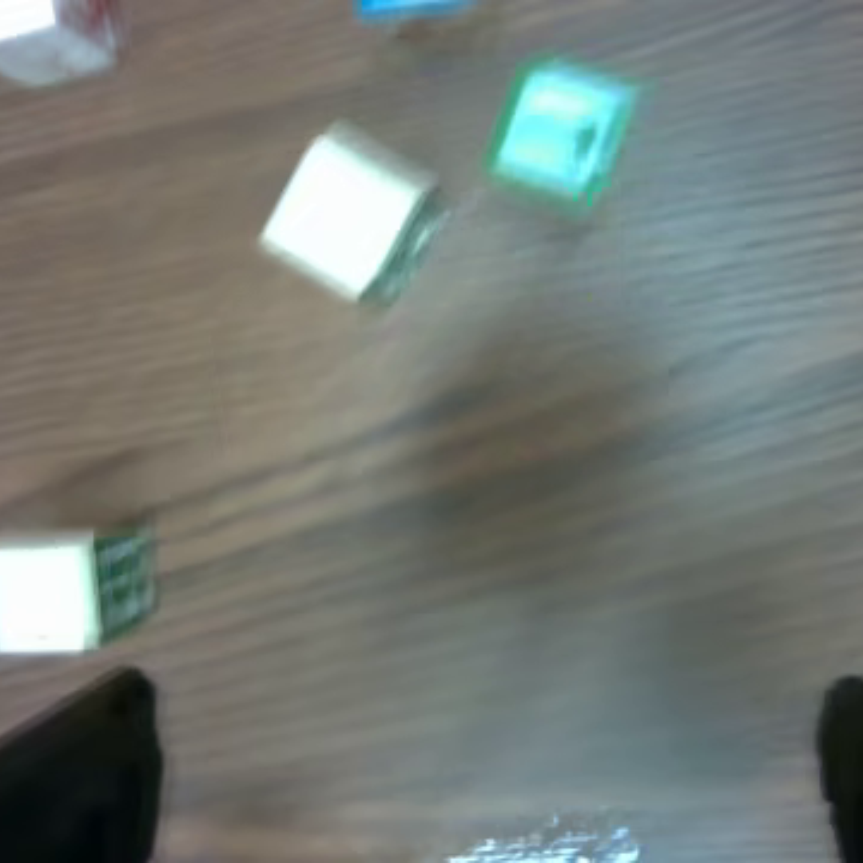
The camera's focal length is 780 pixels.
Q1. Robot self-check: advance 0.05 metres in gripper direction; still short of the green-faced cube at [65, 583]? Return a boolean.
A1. True

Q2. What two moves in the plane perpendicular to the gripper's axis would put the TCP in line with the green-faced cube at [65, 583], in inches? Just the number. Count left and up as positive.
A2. 4.8, -2.1

